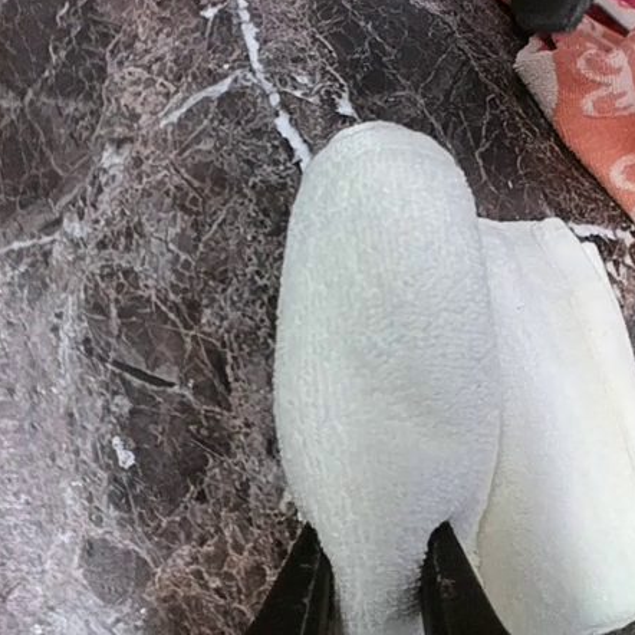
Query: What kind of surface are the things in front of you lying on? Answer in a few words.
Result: a dark, marble-patterned surface with white veins
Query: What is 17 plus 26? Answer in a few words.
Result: 43
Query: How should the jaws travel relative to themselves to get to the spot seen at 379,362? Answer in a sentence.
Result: The spot seen at 379,362 is 0.1 centimeters right, 4.0 centimeters up and 0.9 centimeters forward.
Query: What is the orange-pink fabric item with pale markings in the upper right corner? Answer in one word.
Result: towel
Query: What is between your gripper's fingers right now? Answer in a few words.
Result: a white cloth
